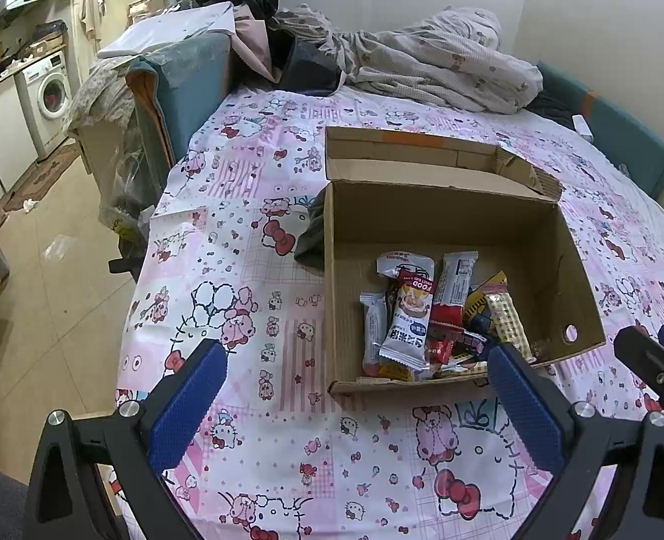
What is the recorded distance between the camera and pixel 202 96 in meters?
0.554

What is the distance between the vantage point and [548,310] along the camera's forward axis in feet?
1.040

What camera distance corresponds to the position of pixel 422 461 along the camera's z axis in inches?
9.41

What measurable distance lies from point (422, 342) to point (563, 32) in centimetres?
178.6

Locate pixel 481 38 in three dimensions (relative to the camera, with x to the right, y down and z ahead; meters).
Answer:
(0.570, -0.907, 0.846)

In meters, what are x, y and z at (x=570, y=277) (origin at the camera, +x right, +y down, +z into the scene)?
(0.274, 0.013, 0.278)

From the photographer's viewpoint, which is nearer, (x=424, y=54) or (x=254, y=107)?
(x=254, y=107)

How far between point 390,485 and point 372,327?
0.522ft

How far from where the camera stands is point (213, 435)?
0.789 ft

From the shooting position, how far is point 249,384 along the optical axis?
27.7cm

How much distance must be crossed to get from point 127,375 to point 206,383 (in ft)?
0.902

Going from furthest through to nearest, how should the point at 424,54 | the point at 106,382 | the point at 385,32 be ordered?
1. the point at 385,32
2. the point at 424,54
3. the point at 106,382

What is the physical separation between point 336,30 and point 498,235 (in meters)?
1.508

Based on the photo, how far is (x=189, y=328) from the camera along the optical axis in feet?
1.033

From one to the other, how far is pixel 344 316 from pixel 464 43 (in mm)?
1022

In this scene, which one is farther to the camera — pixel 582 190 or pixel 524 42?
pixel 524 42

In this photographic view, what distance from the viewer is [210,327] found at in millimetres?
316

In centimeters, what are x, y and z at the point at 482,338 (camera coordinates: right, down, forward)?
(15.5, 7.3, 28.7)

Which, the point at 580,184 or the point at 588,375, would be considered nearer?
the point at 588,375

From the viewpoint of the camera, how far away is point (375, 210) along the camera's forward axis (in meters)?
0.316

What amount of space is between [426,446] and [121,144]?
0.832 m

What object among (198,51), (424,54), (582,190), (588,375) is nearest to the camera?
(588,375)

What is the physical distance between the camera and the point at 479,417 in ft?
0.875
